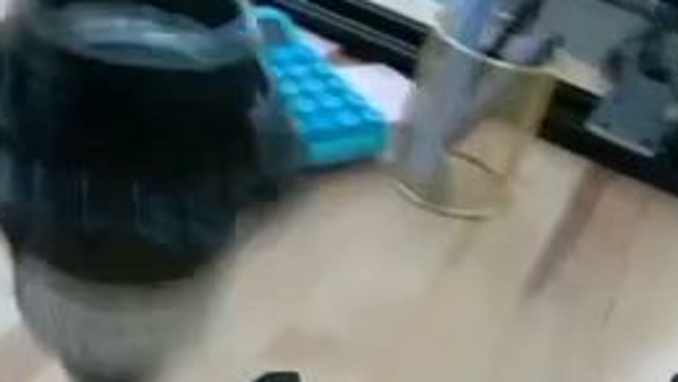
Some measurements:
Between the spot at (632, 155) and the socket near (126, 79), the more distant from the lens is the spot at (632, 155).
The distance between the lens and the spot at (647, 299) is 486mm.
The spot at (95, 255) has a depth from the camera of 206mm.
Straight-line distance, the spot at (420, 367) to the spot at (632, 155): 290mm.
In terms of distance to the camera, between the spot at (472, 19) and the spot at (556, 357) the larger belongs to the spot at (472, 19).
Measured point to point, the socket near (126, 79) and the spot at (95, 255) are 45mm apart.
Relative to the camera, the spot at (420, 367) sits at a depth of 399mm.
From the viewpoint of this photo, the spot at (147, 205) is 201mm away.
